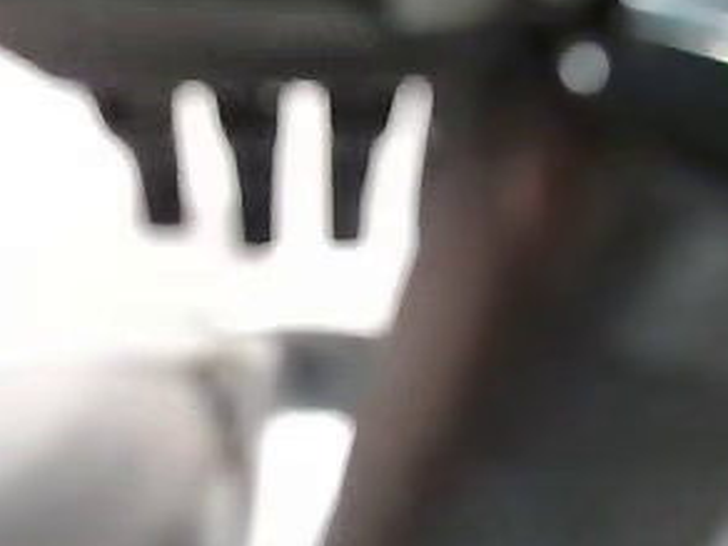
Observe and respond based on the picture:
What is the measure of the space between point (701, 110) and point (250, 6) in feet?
0.10

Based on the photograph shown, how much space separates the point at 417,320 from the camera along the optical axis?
0.216 ft

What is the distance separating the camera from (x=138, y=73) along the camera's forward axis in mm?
71

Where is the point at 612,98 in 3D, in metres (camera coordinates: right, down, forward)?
(0.016, -0.011, 0.051)

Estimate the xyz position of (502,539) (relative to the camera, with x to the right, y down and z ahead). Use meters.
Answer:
(0.012, 0.023, 0.064)

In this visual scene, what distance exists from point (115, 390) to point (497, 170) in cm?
12.2

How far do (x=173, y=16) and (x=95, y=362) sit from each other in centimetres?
13.1

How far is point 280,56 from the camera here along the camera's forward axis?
0.211ft

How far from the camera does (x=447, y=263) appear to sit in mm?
63

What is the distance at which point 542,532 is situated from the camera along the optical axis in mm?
62

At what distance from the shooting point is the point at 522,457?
6.0 centimetres

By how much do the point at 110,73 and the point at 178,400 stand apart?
11.6 centimetres

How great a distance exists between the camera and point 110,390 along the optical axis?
0.16 m

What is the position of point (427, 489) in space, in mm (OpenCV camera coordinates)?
(5, 19, 65)

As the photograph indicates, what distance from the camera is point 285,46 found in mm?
62

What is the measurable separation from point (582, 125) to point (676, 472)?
0.03m

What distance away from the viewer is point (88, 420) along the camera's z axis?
0.14 m

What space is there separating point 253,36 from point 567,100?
0.081 feet
